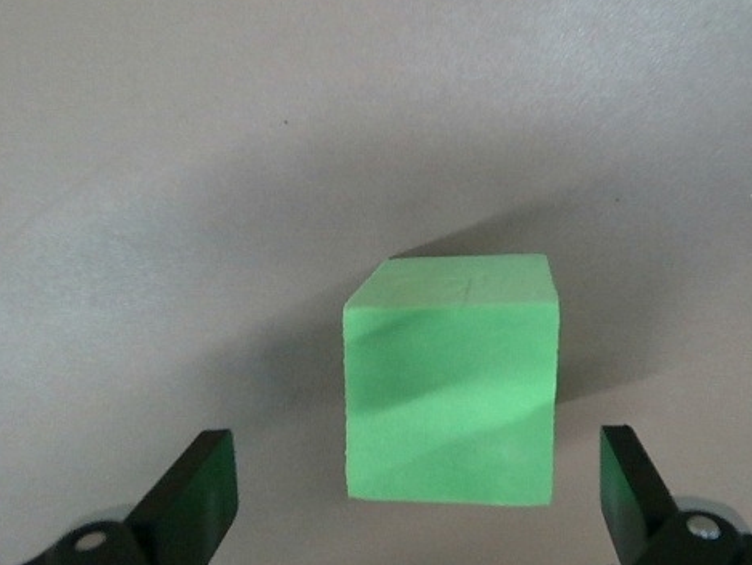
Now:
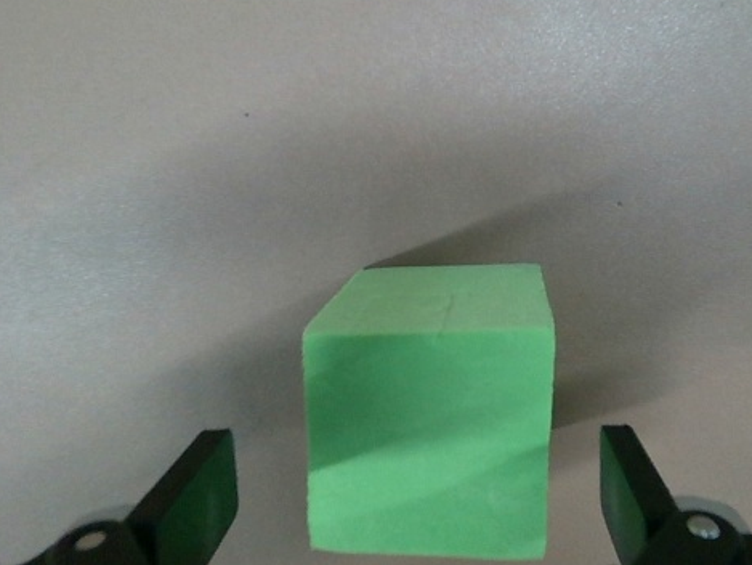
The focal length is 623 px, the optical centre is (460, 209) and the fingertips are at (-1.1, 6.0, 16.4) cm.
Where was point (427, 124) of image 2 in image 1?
[446, 130]
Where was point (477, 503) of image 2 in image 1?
[492, 456]
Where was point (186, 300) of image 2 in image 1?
[231, 287]
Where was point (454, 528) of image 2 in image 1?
[472, 479]
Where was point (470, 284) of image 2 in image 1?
[485, 270]
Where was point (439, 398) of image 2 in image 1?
[459, 363]
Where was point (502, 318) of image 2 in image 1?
[514, 296]
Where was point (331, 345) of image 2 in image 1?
[367, 318]
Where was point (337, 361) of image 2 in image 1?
[373, 332]
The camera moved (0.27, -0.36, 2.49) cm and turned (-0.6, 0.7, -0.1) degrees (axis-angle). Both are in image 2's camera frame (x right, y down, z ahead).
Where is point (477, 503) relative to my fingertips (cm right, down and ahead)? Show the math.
Match in image 1: (492, 456)
Lens distortion: small
Without the rotation = (492, 456) rotated by (0.6, -0.7, 0.1) degrees = (484, 448)
Shift in y = 448 - 503 = -55 px
Pixels from centre = 448 - 209 = 239 px
Depth = (focal length * move down - pixels from centre * move ahead) / shift = (623 * (-0.36) - 239 * 2.49) / (-55) = (-224.28 - 595.11) / (-55) = -819.39 / (-55) = 14.9 cm
Right of the camera = (x - centre x) * depth / focal length = (477 - 460) * 14.9 / 623 = 0.4 cm
Down from the camera = (y - centre y) * depth / focal length = (503 - 209) * 14.9 / 623 = 7.0 cm
Offset = (right, down, depth) - fingertips = (0.4, 7.0, 14.9) - (-1.1, 6.0, 16.4) = (1.5, 1.0, -1.5) cm
Between the fingers? yes
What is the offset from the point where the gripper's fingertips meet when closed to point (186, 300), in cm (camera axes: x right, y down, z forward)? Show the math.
Match in image 1: (231, 287)
Lens distortion: small
Without the rotation = (231, 287) rotated by (0.6, -0.7, 0.1) degrees = (222, 280)
Shift in x = 222 - 186 = 36 px
Pixels from centre = 222 - 460 = -238 px
Depth = (focal length * move right - pixels from centre * move ahead) / shift = (623 * 0.27 - (-238) * 2.49) / 36 = (168.21 - (-592.62)) / 36 = 760.83 / 36 = 21.1 cm
Right of the camera = (x - centre x) * depth / focal length = (186 - 460) * 21.1 / 623 = -9.3 cm
Down from the camera = (y - centre y) * depth / focal length = (300 - 209) * 21.1 / 623 = 3.1 cm
Offset = (right, down, depth) - fingertips = (-9.3, 3.1, 21.1) - (-1.1, 6.0, 16.4) = (-8.2, -2.9, 4.7) cm
Between the fingers? no
